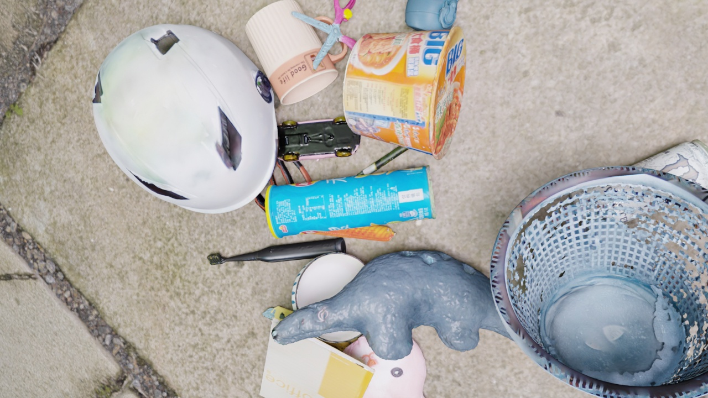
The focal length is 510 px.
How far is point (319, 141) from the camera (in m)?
0.669
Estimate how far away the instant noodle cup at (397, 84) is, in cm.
60.0
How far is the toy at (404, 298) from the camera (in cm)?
63.4
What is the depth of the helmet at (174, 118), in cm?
64.1
